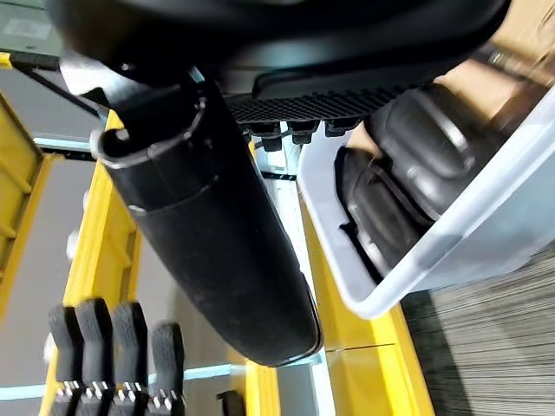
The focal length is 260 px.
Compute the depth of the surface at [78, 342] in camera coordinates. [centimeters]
About 15.5 cm.
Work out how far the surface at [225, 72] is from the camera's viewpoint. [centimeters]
5.4 cm, roughly.
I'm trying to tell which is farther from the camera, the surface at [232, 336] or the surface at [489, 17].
It would be the surface at [232, 336].
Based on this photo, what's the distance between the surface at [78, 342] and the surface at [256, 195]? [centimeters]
About 16.5 cm apart.
